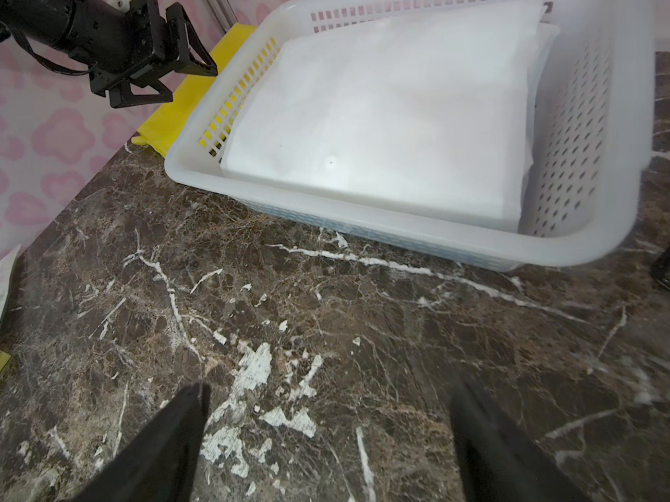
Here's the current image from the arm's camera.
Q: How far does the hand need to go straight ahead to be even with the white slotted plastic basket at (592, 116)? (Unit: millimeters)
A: 154 millimeters
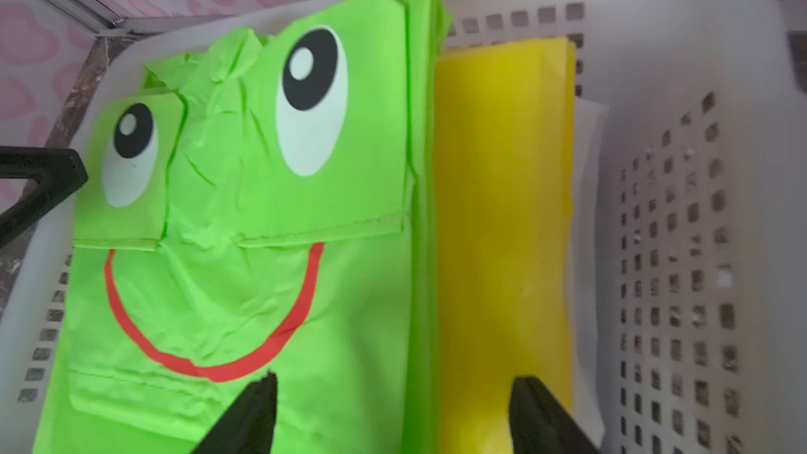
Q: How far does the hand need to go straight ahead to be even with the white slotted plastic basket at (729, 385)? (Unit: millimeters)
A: 9 millimeters
